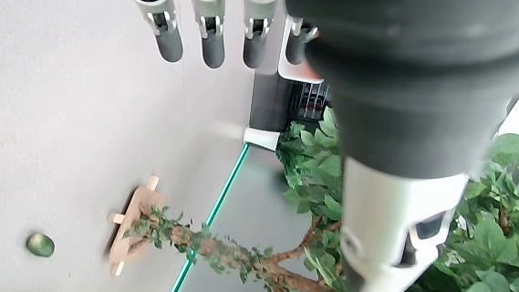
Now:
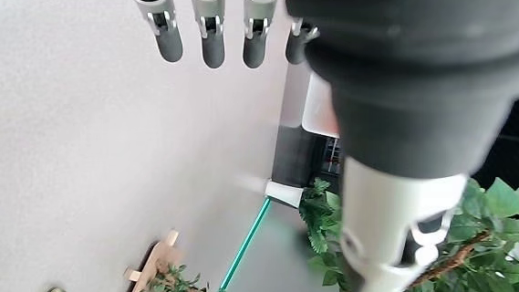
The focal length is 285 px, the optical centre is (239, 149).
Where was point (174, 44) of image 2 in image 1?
on the gripper
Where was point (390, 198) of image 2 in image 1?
on the gripper
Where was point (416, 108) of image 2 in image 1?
on the gripper
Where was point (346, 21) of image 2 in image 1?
on the gripper
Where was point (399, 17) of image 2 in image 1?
on the gripper
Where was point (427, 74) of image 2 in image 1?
on the gripper
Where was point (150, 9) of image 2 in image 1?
on the gripper
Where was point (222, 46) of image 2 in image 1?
on the gripper
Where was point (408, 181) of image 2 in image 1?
on the gripper
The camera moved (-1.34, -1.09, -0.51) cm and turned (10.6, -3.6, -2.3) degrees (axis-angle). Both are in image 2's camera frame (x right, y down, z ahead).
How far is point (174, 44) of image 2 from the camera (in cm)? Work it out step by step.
Same point in image 1: it moves with the camera, so can't triangulate
Depth ≈ 16.3 cm
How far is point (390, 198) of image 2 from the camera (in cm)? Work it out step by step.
Same point in image 1: it moves with the camera, so can't triangulate
Depth ≈ 6.8 cm
